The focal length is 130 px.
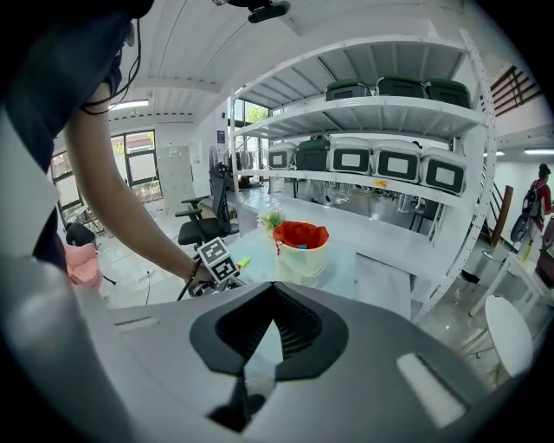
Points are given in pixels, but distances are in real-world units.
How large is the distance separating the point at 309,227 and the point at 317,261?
0.154m

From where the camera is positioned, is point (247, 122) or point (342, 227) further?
point (247, 122)

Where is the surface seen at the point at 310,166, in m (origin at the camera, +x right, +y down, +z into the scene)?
(0.259, -0.405, 0.953)

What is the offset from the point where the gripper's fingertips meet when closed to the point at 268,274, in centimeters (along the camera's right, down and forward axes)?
(-2.6, 17.5, 39.8)

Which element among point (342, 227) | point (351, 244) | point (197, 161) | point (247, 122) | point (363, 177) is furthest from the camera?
point (247, 122)

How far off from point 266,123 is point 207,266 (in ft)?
3.496

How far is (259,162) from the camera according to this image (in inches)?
197.78

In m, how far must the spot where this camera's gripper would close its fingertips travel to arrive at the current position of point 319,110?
0.886

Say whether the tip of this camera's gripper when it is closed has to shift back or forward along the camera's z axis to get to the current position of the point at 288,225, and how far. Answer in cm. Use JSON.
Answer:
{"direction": "forward", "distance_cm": 40.0}

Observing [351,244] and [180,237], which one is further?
[180,237]

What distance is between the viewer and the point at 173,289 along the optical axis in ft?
3.488

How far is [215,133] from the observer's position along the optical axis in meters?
3.547

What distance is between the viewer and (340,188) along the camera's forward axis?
381.7 cm

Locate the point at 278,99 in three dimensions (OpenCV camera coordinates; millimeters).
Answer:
(16, -1351, 1175)

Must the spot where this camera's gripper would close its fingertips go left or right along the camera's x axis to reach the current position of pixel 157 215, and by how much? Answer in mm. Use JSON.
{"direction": "left", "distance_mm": 3270}

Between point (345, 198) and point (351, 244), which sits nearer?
point (351, 244)

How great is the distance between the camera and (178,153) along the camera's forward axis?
2.911 meters

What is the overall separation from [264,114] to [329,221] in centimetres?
579.9

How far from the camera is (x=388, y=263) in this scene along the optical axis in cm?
59.7

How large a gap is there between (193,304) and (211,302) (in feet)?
0.038

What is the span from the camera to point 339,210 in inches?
49.71

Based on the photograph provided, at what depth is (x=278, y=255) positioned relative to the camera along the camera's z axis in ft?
1.376

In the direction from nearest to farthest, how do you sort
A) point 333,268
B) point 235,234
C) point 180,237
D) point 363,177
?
1. point 333,268
2. point 363,177
3. point 180,237
4. point 235,234

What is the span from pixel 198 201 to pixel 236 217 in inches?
48.94

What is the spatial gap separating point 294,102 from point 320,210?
50.79 inches

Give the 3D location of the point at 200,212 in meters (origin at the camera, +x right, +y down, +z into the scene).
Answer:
(-0.693, -0.057, 1.082)

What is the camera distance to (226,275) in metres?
0.296
